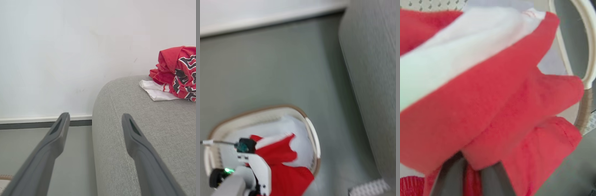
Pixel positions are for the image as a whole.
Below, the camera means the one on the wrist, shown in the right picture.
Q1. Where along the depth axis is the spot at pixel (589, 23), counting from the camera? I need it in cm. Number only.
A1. 16.3

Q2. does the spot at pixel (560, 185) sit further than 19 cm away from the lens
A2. yes

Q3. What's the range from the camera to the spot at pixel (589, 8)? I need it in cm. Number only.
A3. 16.0

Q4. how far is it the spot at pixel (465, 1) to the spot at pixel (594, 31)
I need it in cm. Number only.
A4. 16.5

